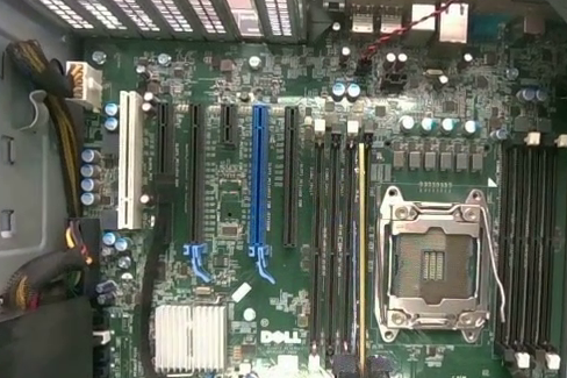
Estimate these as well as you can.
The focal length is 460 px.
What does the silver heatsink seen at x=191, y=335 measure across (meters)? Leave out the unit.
0.047
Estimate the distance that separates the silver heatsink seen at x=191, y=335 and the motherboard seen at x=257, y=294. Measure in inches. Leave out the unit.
2.0
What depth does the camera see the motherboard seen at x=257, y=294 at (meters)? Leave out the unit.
0.304
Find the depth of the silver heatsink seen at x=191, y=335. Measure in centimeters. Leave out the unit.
29.8
